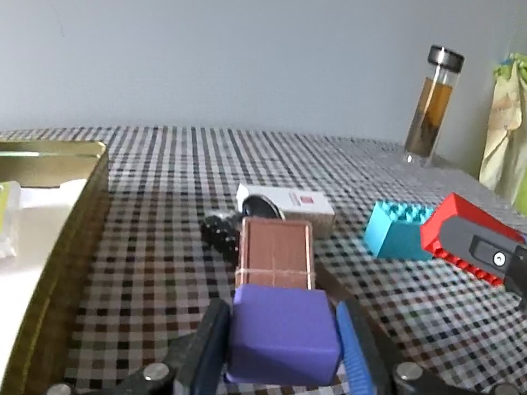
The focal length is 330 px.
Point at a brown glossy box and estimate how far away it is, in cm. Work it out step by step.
Position in the image: (276, 252)
Edges: (239, 251), (313, 253)
Size in the image = √((313 − 239)² + (253 − 251)²) = 74 px
Physical size ≈ 4.2 cm
Depth = focal length × physical size ÷ size in the image = 330 × 4.2 ÷ 74 = 18.7 cm
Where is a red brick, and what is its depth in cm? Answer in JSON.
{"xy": [453, 205], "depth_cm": 15.5}
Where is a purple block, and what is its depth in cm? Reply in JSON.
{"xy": [282, 340], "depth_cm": 10.6}
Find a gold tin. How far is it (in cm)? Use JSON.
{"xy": [85, 200], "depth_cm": 17.8}
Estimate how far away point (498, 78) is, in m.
0.609
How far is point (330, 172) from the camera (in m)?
0.423
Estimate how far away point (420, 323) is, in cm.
21.4
